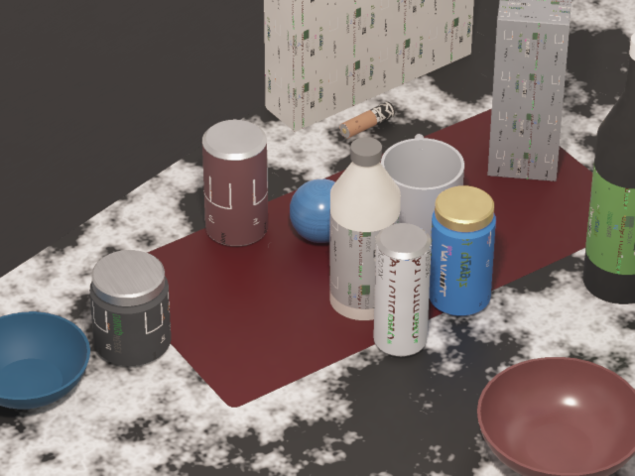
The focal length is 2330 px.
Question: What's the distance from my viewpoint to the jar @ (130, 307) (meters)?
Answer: 2.24 m

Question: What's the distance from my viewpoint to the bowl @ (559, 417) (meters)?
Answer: 2.23 m

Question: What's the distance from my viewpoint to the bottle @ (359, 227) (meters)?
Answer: 2.27 m

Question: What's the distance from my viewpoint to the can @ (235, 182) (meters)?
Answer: 2.37 m

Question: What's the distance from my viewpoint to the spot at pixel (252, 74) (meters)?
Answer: 4.06 m

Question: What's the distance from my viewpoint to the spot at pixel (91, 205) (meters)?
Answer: 3.78 m

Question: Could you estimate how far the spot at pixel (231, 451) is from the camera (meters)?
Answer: 2.20 m

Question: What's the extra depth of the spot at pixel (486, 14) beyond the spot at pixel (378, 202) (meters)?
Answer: 0.50 m

